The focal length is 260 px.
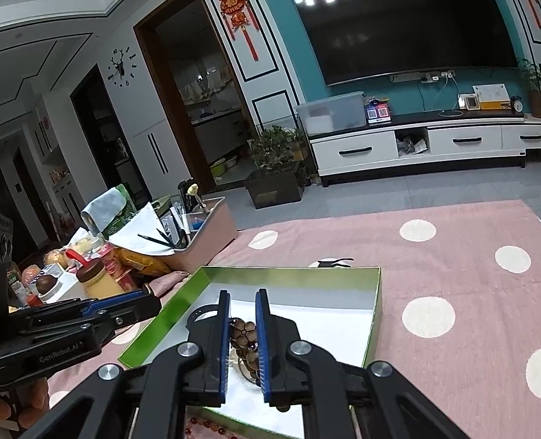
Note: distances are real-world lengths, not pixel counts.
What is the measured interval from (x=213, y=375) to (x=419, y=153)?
1910mm

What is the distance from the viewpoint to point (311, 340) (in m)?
0.305

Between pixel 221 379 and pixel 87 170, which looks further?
pixel 87 170

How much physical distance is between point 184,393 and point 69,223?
4.449m

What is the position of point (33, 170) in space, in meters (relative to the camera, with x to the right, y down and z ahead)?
(-4.060, -0.929, 3.136)

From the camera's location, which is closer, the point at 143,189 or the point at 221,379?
the point at 221,379

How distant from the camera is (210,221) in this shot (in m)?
0.568

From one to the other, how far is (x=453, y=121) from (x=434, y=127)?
0.156m

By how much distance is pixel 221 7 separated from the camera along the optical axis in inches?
65.97

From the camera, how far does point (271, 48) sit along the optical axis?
5.860ft

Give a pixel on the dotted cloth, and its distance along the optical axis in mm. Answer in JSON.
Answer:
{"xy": [461, 294], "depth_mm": 276}

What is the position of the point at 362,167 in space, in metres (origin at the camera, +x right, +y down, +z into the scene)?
(0.645, -0.365, 1.748)

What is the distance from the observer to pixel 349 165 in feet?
5.827

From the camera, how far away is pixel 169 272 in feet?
1.801

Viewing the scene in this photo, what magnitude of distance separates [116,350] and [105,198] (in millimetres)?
432

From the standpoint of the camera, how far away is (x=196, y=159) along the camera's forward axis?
277.4 centimetres

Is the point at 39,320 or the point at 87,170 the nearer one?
the point at 39,320

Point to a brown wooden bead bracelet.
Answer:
(241, 334)

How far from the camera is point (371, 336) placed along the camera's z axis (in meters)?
0.210
